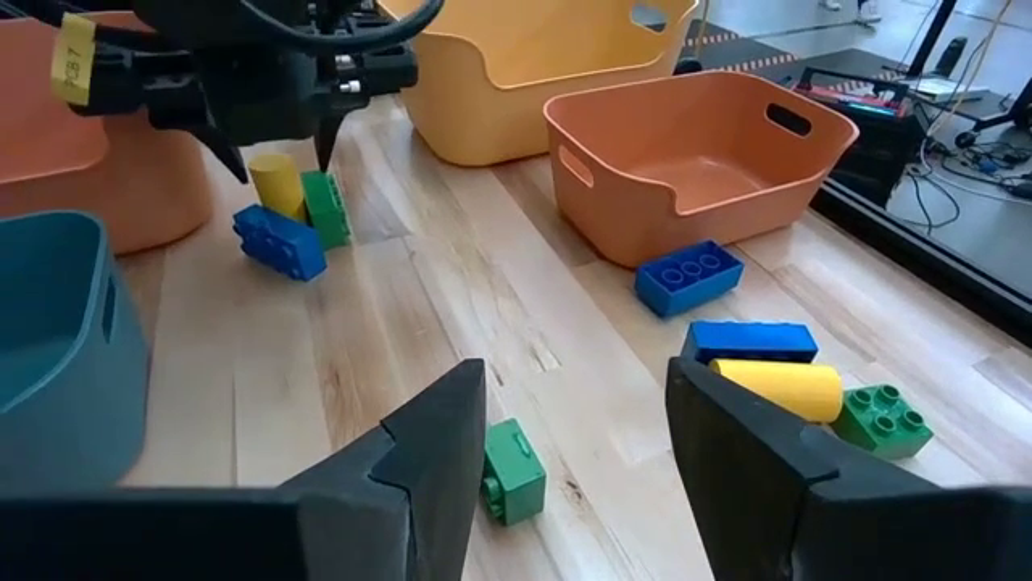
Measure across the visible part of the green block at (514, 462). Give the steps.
Real span ≈ 4.4 cm
Edges: (510, 525), (517, 422)
Span in the image = √((517 − 510)² + (525 − 422)²) = 103 px
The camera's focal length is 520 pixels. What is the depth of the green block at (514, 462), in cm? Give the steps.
Depth = focal length × real span / span in the image = 520 × 4.4 / 103 = 22.2 cm
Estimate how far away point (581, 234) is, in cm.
40.0
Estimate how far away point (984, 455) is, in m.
0.260
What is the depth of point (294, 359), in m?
0.304
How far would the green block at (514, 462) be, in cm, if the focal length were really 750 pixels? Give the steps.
Depth = focal length × real span / span in the image = 750 × 4.4 / 103 = 32.0 cm
